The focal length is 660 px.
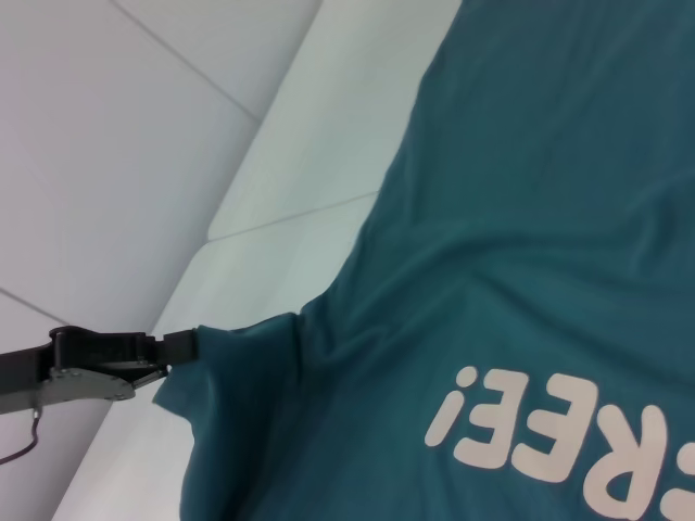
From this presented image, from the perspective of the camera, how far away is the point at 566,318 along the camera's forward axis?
34.7 centimetres

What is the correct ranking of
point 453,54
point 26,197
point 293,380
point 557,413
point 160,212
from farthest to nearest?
1. point 160,212
2. point 26,197
3. point 453,54
4. point 293,380
5. point 557,413

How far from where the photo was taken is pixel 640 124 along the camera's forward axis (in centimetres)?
38.1

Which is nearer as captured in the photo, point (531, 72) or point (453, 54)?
point (531, 72)

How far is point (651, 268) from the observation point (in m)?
0.324

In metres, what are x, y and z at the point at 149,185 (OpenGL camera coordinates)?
(-0.266, 0.103, -0.862)

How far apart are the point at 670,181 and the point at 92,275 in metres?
0.679

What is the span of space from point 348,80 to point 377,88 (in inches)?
3.51

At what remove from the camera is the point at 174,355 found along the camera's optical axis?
441 millimetres

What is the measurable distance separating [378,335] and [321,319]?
0.067 meters

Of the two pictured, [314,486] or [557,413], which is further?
[314,486]

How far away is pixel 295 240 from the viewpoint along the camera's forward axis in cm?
65.5

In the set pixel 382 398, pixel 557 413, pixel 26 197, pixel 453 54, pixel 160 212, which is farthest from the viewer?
pixel 160 212

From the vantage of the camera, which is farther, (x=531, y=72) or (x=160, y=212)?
(x=160, y=212)

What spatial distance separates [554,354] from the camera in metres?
0.340

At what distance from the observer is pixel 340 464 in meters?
0.414

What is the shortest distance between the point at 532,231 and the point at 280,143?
1.667ft

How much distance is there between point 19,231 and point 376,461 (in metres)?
0.563

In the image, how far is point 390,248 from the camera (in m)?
0.503

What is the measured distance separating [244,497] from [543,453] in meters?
0.233

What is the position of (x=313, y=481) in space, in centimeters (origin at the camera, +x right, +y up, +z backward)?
(-2.6, -13.9, -42.2)

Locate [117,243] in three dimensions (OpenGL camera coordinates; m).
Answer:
(-0.298, 0.026, -0.836)

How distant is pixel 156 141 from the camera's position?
0.871m
